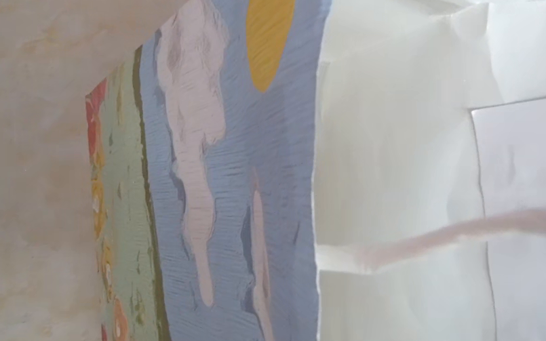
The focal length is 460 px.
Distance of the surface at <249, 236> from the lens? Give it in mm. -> 115 mm
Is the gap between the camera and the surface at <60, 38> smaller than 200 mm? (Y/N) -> N
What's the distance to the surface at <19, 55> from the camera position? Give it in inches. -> 18.0 in
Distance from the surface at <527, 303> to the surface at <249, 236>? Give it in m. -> 0.130 m
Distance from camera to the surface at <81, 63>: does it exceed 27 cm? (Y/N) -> Y
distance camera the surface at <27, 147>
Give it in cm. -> 42.4 cm
